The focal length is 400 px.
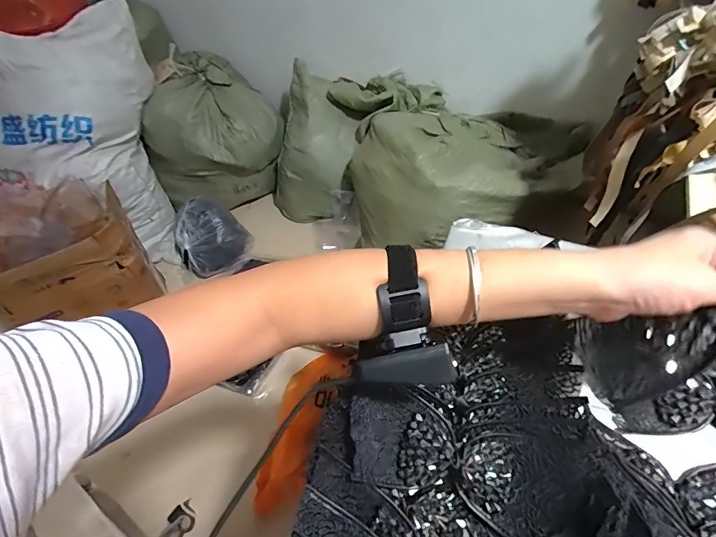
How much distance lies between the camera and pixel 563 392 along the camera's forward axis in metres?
0.361

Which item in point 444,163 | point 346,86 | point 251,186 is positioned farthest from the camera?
point 251,186

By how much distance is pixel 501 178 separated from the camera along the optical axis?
1.038 meters

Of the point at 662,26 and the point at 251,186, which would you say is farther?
the point at 251,186

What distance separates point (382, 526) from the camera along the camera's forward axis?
327 millimetres

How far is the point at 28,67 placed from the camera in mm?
1037

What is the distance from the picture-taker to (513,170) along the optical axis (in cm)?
106.8

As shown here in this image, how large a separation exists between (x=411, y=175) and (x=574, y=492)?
864 mm

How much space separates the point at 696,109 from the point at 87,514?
0.904m

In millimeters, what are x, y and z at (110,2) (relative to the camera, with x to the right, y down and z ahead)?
(-704, -755, 1141)

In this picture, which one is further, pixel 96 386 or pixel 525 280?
pixel 525 280

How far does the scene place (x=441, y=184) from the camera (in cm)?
99.9

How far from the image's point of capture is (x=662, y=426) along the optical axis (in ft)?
1.223

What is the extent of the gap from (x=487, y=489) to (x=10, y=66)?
4.753 ft

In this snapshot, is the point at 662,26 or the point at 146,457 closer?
the point at 662,26

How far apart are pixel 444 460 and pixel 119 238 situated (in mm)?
1016

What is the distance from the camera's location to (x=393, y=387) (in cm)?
35.9

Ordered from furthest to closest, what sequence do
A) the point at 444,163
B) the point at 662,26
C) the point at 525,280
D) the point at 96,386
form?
1. the point at 444,163
2. the point at 662,26
3. the point at 525,280
4. the point at 96,386

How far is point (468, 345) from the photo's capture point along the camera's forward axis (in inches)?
16.80

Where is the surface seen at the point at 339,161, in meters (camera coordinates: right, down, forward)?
(-0.066, -0.389, 1.461)

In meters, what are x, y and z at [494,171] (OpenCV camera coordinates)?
(0.355, -0.251, 1.045)

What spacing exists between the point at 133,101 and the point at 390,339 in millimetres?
1352

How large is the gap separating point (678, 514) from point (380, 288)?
30.3 cm
